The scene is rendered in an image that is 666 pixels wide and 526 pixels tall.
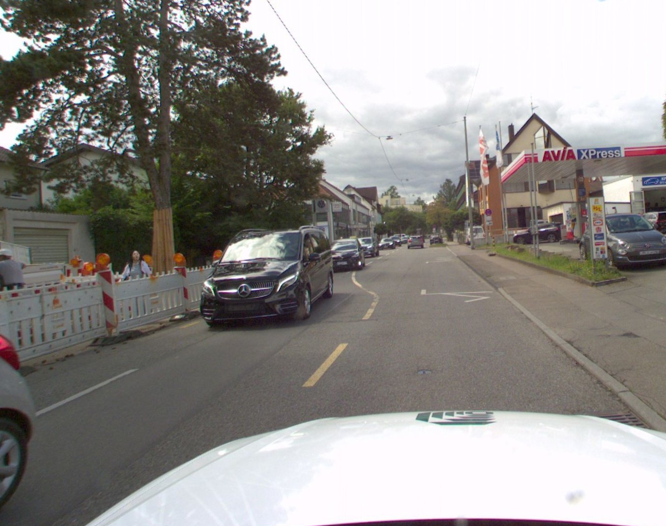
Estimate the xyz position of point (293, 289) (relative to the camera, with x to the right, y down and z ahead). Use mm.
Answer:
(-648, 488, 9436)

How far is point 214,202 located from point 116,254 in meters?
7.08

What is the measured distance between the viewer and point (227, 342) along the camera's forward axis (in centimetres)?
814

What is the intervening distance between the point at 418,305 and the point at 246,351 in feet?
14.1

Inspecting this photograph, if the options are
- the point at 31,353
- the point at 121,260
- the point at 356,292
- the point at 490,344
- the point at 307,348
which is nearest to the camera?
the point at 31,353

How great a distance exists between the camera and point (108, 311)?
9717mm

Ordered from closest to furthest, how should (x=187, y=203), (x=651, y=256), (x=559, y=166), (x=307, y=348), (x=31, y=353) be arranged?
1. (x=31, y=353)
2. (x=307, y=348)
3. (x=651, y=256)
4. (x=559, y=166)
5. (x=187, y=203)

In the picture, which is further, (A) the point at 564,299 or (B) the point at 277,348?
(A) the point at 564,299

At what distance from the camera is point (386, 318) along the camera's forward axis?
29.7 ft

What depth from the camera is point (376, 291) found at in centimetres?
1368

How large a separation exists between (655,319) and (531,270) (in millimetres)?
9215

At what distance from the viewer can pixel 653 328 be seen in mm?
5993

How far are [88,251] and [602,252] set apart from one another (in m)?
22.5

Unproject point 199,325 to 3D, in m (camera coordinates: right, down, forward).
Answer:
(-2.53, 1.21, 10.66)

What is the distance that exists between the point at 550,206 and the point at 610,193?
6.68 m

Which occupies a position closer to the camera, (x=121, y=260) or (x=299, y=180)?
(x=121, y=260)

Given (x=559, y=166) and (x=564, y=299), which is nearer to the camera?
(x=564, y=299)

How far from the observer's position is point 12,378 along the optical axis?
356cm

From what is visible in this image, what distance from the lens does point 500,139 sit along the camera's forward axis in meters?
35.7

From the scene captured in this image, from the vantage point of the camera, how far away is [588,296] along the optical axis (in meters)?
9.07

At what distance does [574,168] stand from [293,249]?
17.4 metres

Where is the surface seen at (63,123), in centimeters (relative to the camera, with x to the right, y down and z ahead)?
(-1162, -628, 2455)

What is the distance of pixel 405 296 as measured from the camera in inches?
475
